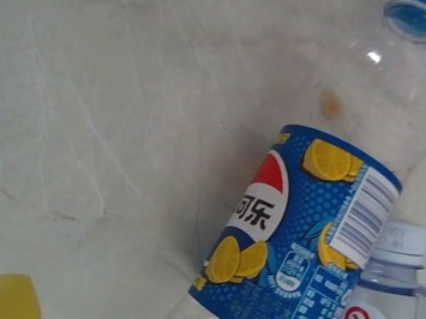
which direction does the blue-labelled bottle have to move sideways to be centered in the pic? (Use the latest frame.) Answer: Left
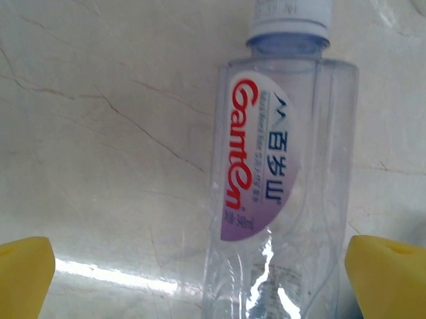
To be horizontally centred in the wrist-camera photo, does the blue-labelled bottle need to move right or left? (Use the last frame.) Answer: Left
